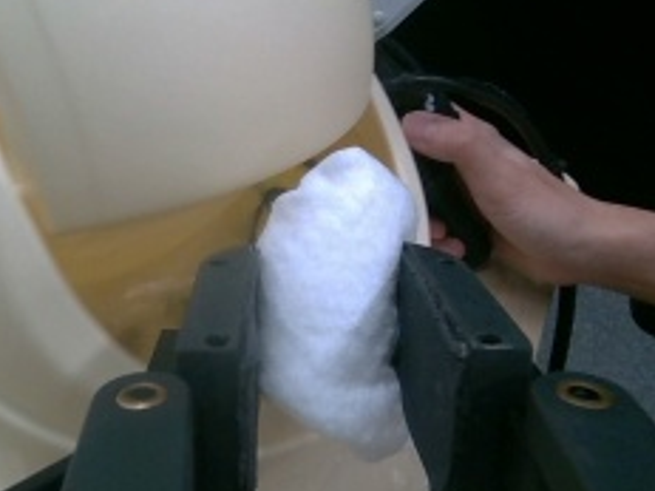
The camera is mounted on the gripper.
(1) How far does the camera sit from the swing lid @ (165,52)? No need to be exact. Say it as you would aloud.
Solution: eleven centimetres
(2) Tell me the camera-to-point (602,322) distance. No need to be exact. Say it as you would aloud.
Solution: one hundred thirty-eight centimetres
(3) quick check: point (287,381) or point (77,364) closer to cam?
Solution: point (287,381)
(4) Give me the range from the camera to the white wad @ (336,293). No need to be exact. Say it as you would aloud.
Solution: ten centimetres
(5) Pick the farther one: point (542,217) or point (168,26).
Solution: point (542,217)
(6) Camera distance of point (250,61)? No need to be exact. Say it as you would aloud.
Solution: twelve centimetres
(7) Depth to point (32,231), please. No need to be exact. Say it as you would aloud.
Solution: twelve centimetres
